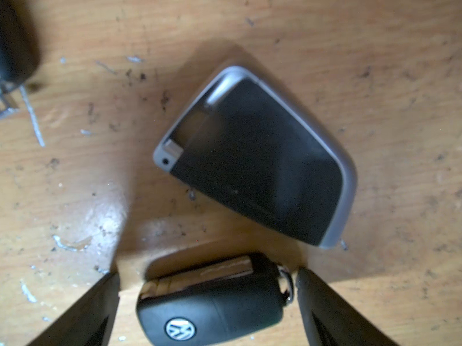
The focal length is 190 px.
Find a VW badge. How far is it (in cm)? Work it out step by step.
Pixel: (180, 328)
Endpoints: (165, 329), (195, 329)
Span in pixels = 195 - 165 = 30 px
Physical span ≈ 1.4 cm
Depth = focal length * physical span / span in pixels = 190 * 1.4 / 30 = 8.9 cm
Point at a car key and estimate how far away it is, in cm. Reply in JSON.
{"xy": [210, 311], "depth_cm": 8.1}
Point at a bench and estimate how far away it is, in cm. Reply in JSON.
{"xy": [13, 195], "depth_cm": 7.9}
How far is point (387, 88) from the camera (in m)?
0.07
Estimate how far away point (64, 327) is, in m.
0.07
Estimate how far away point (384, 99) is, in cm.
6.8
